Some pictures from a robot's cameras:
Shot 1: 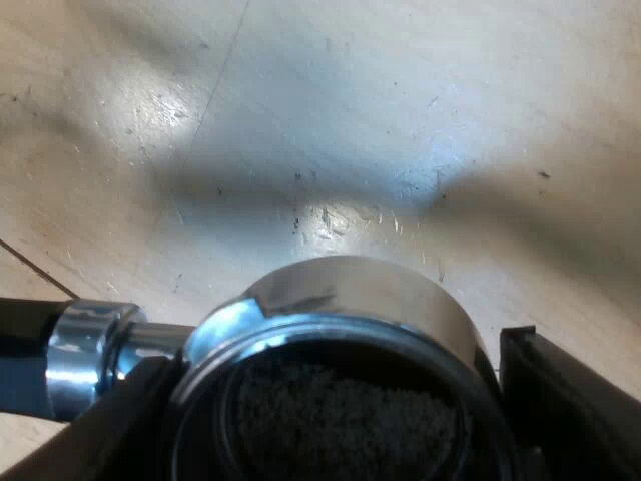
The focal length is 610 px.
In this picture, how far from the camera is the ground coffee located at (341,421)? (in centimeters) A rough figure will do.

12 cm

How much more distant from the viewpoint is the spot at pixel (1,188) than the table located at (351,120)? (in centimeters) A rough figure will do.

6 cm

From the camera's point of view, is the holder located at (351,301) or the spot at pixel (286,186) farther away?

The spot at pixel (286,186)

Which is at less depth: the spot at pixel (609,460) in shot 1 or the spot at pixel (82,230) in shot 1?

The spot at pixel (609,460) in shot 1

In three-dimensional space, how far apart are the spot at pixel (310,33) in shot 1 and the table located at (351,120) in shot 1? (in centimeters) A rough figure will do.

4 cm

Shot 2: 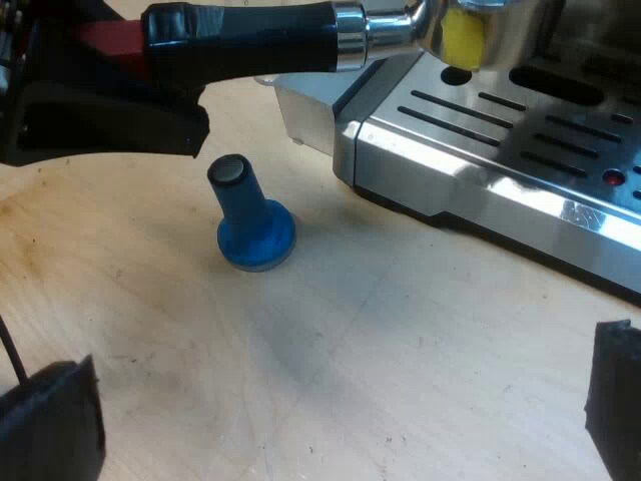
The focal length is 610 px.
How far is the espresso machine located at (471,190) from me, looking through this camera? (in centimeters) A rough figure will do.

34 cm

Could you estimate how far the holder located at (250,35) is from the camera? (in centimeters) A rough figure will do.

23 cm

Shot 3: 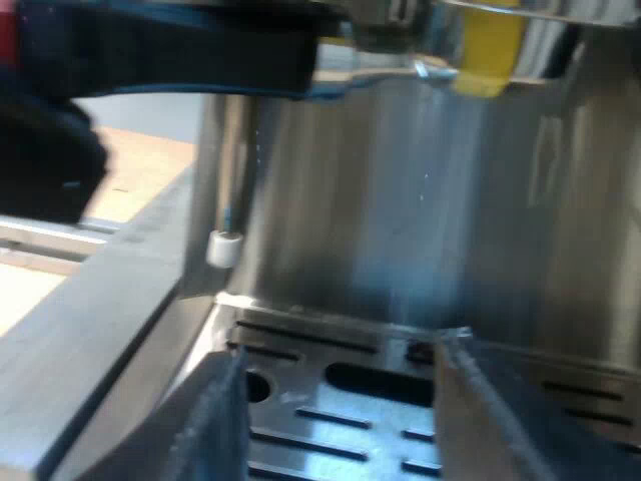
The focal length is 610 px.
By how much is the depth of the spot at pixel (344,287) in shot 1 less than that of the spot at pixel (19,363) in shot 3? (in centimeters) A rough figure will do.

14 cm

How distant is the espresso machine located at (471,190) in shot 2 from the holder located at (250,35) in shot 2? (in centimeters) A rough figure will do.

16 cm

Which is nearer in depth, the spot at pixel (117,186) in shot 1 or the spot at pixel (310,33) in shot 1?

The spot at pixel (310,33) in shot 1

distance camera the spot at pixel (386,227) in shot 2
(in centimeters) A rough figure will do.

39 cm

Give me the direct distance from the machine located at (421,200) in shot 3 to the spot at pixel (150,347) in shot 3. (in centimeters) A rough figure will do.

13 cm

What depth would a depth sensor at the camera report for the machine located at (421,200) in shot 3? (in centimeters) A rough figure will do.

27 cm

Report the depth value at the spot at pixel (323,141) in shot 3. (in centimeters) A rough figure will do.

26 cm

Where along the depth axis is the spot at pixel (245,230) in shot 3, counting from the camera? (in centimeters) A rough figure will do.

28 cm

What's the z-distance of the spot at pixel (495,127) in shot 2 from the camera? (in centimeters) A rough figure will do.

35 cm

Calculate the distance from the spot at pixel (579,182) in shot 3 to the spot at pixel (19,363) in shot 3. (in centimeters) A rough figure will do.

24 cm

